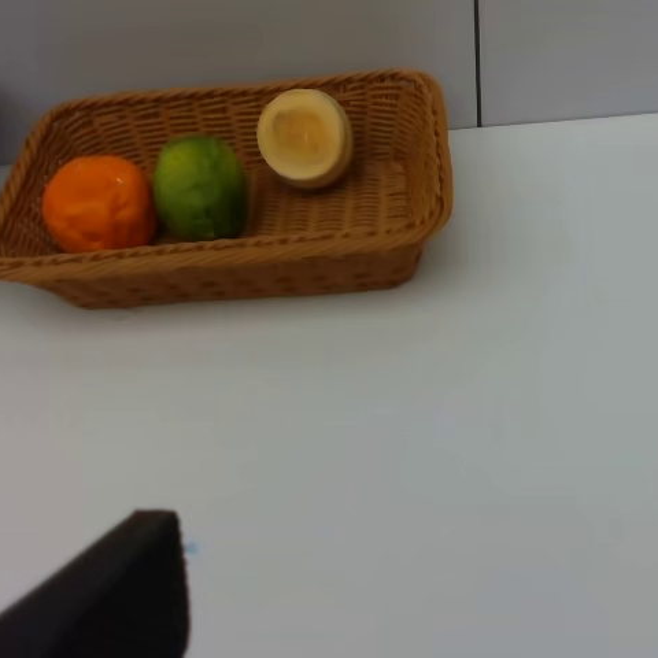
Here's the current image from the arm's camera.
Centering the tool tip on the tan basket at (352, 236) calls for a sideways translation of 1.9 inches to the left.
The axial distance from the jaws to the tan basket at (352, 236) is 14.7 inches.
